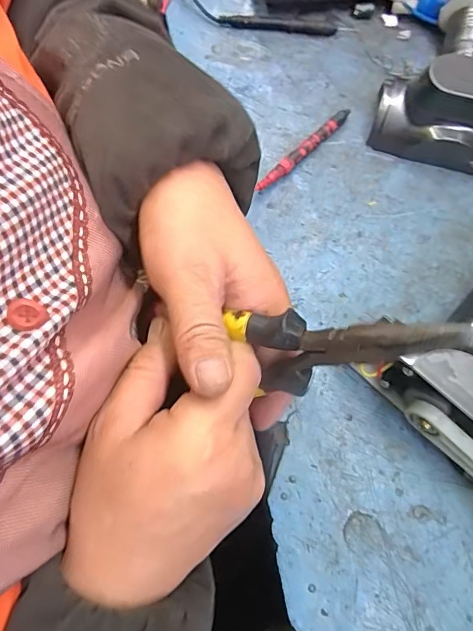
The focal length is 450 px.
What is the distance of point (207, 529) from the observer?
0.21 m

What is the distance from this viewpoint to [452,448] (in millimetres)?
271

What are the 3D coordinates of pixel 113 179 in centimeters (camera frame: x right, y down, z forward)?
(-6.2, -6.6, 23.0)

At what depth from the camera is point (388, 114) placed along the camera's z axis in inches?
14.55

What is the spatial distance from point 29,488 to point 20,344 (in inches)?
2.80

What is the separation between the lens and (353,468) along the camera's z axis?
0.980ft

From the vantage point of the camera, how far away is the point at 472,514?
290mm

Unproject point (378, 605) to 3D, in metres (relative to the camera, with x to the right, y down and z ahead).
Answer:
(0.087, 0.181, 0.272)

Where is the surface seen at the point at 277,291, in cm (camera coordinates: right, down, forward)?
(2.0, -1.1, 23.7)

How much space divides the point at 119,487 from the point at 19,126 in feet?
0.55

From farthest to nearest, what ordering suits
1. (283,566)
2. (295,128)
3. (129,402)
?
(295,128), (283,566), (129,402)

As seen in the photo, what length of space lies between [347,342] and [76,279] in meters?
0.13

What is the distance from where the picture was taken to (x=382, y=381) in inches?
11.89

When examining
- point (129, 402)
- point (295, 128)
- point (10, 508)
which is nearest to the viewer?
point (10, 508)

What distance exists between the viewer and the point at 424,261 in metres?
0.35

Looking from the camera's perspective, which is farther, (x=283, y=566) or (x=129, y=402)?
(x=283, y=566)

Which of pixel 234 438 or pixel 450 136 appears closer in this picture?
pixel 234 438

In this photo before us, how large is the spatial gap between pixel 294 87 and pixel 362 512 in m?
0.34

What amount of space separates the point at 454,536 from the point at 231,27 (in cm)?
43.5

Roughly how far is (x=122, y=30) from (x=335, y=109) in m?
0.20

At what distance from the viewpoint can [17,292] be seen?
183 millimetres

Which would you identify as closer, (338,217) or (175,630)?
(175,630)

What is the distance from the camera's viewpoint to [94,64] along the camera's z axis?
24.2 cm
